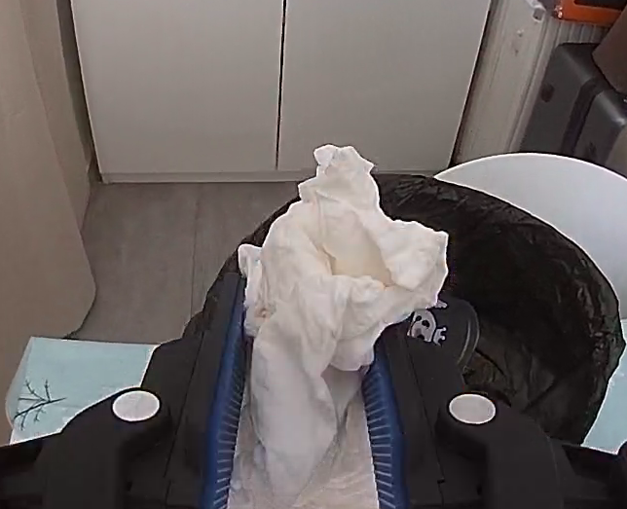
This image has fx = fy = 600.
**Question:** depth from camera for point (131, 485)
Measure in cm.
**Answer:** 7.0 cm

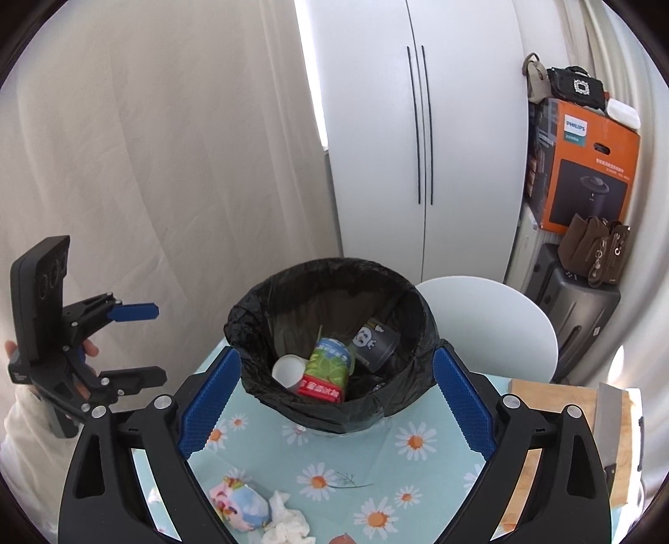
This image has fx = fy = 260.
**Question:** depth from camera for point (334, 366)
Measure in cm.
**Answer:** 32.7 cm

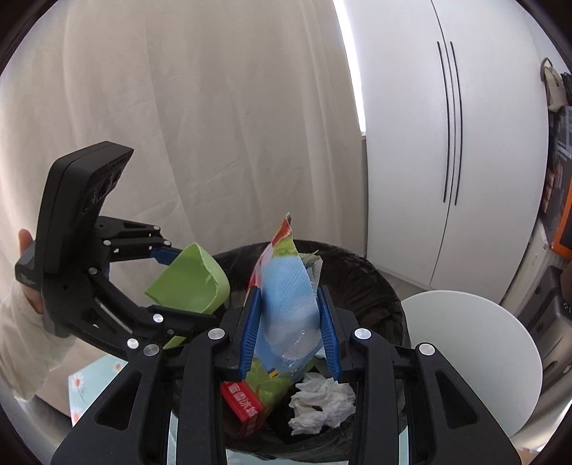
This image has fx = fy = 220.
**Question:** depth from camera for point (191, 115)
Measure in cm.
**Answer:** 51.6 cm

